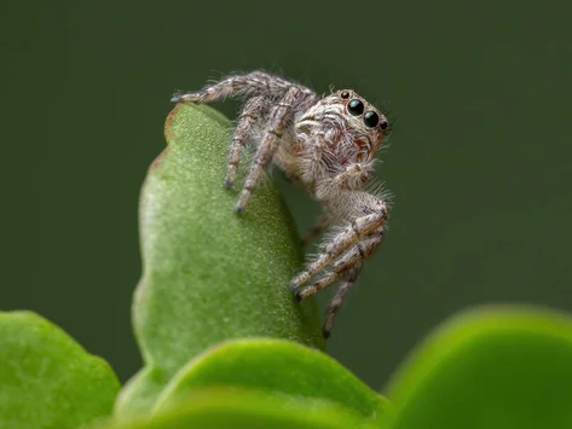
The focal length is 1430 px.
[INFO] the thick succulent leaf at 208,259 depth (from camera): 6.0cm
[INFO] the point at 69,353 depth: 5.8cm
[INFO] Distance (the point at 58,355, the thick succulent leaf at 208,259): 0.7cm
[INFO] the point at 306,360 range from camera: 5.5cm
